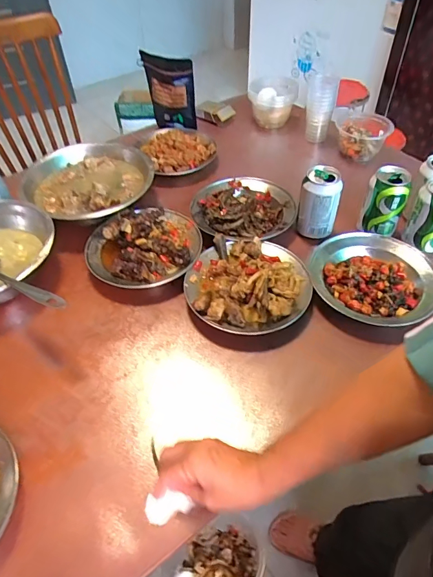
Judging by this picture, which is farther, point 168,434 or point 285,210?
point 285,210

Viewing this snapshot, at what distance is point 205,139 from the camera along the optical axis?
901mm

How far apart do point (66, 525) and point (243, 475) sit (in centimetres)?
20.3

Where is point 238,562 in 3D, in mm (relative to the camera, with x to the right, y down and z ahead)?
(24, 297, 432)

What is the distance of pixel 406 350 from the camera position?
0.323m

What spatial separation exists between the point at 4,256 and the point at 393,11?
2.052 m

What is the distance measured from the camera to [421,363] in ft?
1.011

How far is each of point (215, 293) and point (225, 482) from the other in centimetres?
26.5

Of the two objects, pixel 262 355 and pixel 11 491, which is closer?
pixel 11 491

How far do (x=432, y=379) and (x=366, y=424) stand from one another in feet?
0.230

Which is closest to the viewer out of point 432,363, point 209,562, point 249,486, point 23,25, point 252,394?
point 432,363

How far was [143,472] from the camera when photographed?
0.450 m

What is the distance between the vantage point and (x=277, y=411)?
0.509 meters

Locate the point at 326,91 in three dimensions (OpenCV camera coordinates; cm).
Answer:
(24.3, -43.4, 88.0)

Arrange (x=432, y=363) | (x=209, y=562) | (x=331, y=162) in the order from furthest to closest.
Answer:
1. (x=331, y=162)
2. (x=209, y=562)
3. (x=432, y=363)

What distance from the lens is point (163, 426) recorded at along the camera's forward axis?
19.27 inches

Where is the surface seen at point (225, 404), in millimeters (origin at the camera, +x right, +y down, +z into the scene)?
(12, 150, 512)

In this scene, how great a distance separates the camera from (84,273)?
670 millimetres

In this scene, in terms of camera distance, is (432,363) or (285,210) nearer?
(432,363)

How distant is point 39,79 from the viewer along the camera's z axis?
1.416 metres

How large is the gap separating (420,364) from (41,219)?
0.611m

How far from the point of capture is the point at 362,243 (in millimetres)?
673

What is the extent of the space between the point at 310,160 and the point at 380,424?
69.5cm
